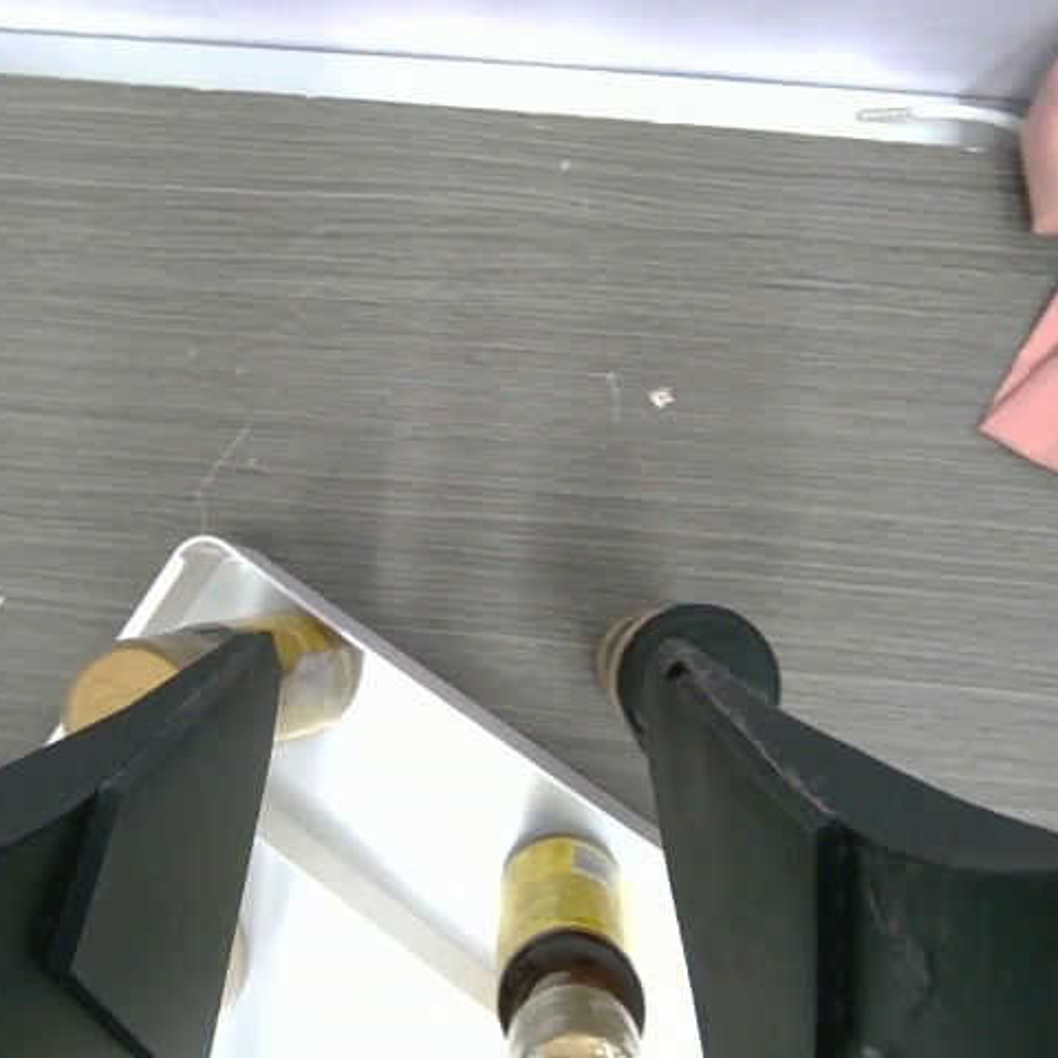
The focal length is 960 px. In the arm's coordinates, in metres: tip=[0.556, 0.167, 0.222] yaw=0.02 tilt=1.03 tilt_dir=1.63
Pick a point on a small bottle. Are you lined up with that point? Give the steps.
Small bottle: pixel (142, 662)
Where the gripper would land if lowered straight down: (498, 672)
Error right in the image ≈ -0.069 m
Error up in the image ≈ 0.000 m
Image right, in the arm's axes = (cos(yaw), sin(yaw)) = (cos(0.02), sin(0.02)) = (1.000, 0.020)
Image up, in the arm's axes = (-sin(yaw), cos(yaw)) = (-0.020, 1.000)
Move = error right * image right + error up * image up = -0.069 * (1.000, 0.020) + 0.000 * (-0.020, 1.000) = (-0.069, -0.001) m
Goal = tip + move = (0.556, 0.167) + (-0.069, -0.001) = (0.487, 0.166) m
Distance to move = sqrt((-0.069)^2 + (-0.001)^2) = 0.069 m
Lined up (within 0.02 m)? 0.069 >= 0.02, so no
